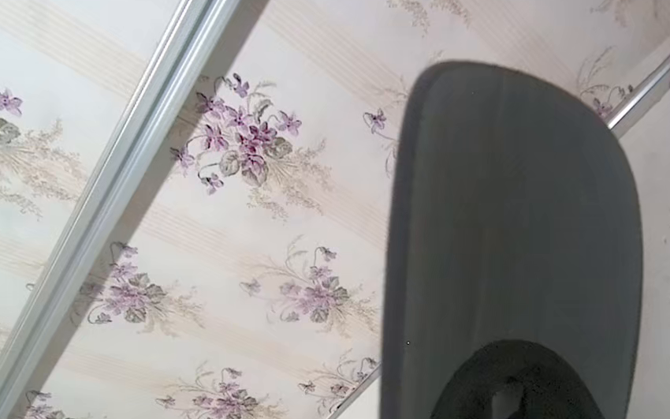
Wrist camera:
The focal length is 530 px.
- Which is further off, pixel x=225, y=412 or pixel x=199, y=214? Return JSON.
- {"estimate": "pixel x=225, y=412"}
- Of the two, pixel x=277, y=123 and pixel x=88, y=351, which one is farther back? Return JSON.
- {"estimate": "pixel x=88, y=351"}
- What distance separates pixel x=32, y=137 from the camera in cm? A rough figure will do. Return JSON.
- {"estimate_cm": 50}
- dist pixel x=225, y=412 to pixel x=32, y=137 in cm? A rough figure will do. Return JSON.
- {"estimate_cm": 41}
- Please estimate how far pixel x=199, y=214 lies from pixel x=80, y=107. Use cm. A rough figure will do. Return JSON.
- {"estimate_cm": 14}
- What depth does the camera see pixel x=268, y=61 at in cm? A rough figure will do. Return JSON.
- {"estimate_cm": 50}
